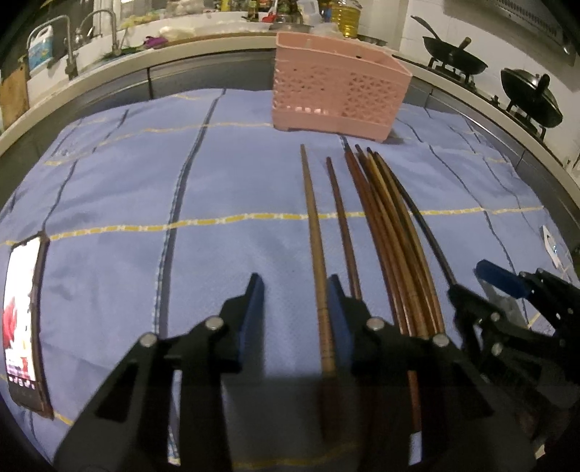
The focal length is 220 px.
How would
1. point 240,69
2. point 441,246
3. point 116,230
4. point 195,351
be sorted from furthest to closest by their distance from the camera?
point 240,69
point 441,246
point 116,230
point 195,351

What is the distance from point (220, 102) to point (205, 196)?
8.64 inches

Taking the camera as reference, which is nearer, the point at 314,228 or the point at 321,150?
the point at 314,228

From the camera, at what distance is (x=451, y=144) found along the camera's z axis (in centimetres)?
32.4

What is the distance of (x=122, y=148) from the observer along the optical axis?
19.4cm

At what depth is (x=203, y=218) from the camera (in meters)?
0.150

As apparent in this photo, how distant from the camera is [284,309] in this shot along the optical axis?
0.120 m

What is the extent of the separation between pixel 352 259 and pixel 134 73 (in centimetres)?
62.9

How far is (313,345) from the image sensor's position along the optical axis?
0.359ft

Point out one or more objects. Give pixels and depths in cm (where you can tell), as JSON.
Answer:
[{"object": "pink plastic utensil basket", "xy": [336, 97], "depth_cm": 21.8}, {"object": "phone", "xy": [24, 320]}, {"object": "sink tap", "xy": [115, 36]}, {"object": "blue cloth", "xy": [144, 181], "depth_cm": 16.4}]

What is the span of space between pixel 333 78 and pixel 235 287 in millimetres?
223

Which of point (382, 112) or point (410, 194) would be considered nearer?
point (410, 194)

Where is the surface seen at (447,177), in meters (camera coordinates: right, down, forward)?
(0.202, -0.068, 0.237)

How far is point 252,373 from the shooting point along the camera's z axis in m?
0.095

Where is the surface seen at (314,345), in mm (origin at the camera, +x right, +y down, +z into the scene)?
(11, 62, 109)

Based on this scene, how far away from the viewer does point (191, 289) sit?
117 mm

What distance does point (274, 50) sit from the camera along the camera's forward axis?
526 mm

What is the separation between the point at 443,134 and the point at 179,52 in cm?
65.0
